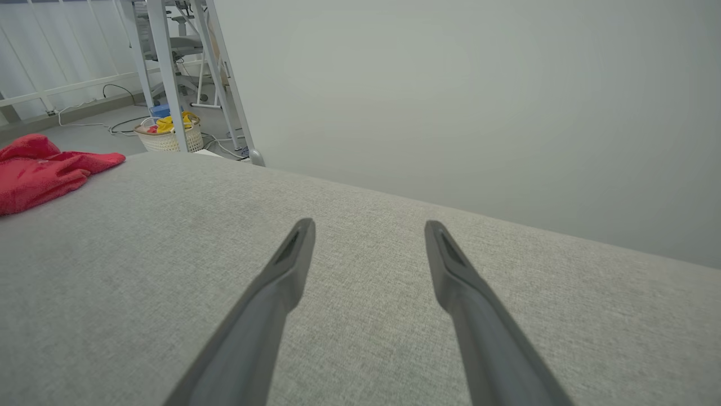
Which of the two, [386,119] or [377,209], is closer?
[377,209]

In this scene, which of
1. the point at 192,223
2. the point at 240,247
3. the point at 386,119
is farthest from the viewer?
the point at 386,119

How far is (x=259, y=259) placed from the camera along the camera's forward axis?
20.7 centimetres

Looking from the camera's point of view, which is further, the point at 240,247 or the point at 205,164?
the point at 205,164

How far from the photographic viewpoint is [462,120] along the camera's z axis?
0.417 m

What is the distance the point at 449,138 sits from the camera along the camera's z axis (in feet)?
1.449

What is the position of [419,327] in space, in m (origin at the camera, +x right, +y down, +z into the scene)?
(0.033, 0.070, 0.154)

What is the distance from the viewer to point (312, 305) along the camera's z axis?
0.557 ft

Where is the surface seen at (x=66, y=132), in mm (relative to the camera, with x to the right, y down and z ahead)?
(-2229, -532, 1998)

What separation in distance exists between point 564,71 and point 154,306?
0.467m

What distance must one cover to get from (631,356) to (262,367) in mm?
183

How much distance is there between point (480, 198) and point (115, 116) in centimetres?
295.3

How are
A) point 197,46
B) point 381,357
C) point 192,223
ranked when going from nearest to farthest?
point 381,357 < point 192,223 < point 197,46

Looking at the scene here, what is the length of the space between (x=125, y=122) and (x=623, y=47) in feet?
9.022

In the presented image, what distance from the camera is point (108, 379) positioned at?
0.137 metres

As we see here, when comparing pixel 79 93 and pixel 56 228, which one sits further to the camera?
pixel 79 93

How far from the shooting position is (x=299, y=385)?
0.431 ft

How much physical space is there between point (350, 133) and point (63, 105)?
3.049 m

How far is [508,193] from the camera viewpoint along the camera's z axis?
0.434 metres

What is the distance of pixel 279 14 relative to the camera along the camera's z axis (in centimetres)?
48.1

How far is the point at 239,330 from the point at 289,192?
247mm

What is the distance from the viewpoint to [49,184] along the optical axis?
1.014 ft

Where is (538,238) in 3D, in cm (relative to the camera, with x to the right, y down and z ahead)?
(14.9, 3.0, 22.7)
